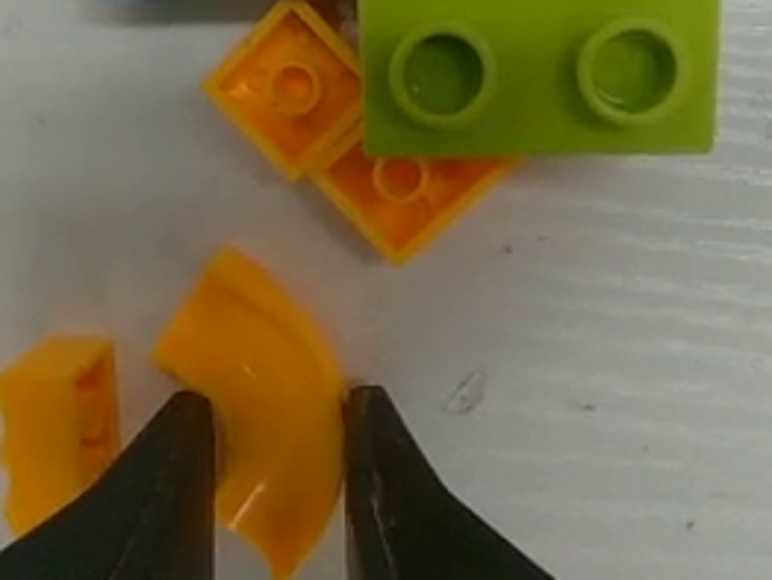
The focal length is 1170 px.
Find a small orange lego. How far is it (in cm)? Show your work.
Pixel: (60, 404)
Endpoints: (4, 437), (118, 427)
Span in pixels = sqrt((118 - 4)^2 + (437 - 427)^2) = 114 px
Physical span: about 1.5 cm
Distance from the camera = focal length * physical span / span in pixels = 1170 * 1.5 / 114 = 15.4 cm
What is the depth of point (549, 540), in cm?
15.3
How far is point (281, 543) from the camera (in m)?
0.154
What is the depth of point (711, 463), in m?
0.148
